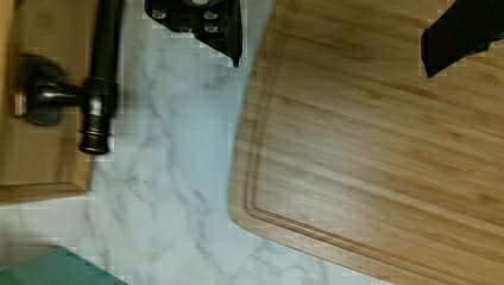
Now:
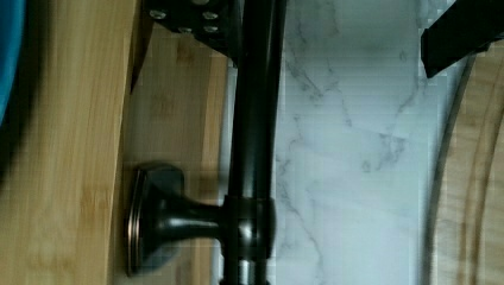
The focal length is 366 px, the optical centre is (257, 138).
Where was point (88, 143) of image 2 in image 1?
out of view
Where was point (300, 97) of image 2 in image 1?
[164, 36]
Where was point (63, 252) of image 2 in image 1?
out of view
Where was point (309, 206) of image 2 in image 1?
[166, 112]
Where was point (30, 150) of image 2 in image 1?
out of view
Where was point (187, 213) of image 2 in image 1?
[58, 89]
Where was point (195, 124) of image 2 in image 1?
[78, 43]
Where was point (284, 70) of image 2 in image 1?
hidden
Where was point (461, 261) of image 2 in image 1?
[251, 145]
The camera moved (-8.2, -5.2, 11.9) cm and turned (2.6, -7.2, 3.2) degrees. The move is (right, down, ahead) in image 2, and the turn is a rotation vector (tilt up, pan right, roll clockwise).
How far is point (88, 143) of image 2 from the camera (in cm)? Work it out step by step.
Match in image 1: out of view, so can't triangulate
Depth by eye ≈ 14.6 cm
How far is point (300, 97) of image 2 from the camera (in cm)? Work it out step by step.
Match in image 1: (164, 36)
Lens distortion: small
Without the rotation = (164, 36) rotated by (-2.6, 7.2, -3.2) degrees = (208, 60)
Shift in x = 208 - 300 = -92 px
Pixels from centre = 208 - 257 = -49 px
Depth = (focal length * move right - pixels from centre * move ahead) / shift = (366 * (-8.2) - (-49) * 11.9) / (-92) = (-3001.2 - (-583.1)) / (-92) = -2418.1 / (-92) = 26.3 cm
